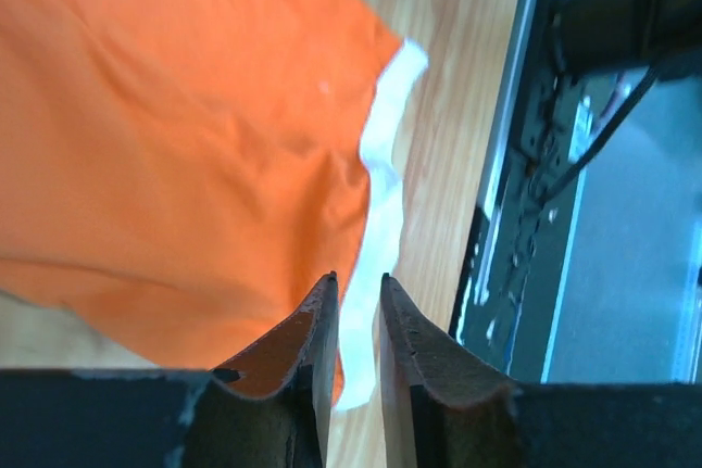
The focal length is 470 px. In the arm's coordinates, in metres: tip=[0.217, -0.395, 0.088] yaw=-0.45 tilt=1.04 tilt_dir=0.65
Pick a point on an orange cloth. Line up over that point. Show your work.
Orange cloth: at (132, 100)
Going straight down, the gripper lands at: (261, 266)
Error right in the picture ≈ -0.052 m
Error up in the picture ≈ 0.062 m
Picture right, in the arm's axes = (cos(yaw), sin(yaw)) = (cos(-0.45), sin(-0.45)) = (0.900, -0.435)
Picture up, in the arm's axes = (-sin(yaw), cos(yaw)) = (0.435, 0.900)
Move = error right * picture right + error up * picture up = -0.052 * (0.900, -0.435) + 0.062 * (0.435, 0.900) = (-0.020, 0.078) m
Goal = tip + move = (0.217, -0.395) + (-0.020, 0.078) = (0.197, -0.317) m
Length of the move = sqrt((-0.020)^2 + 0.078^2) = 0.081 m
Lined up to begin with (within 0.02 m)? 0.081 >= 0.02, so no
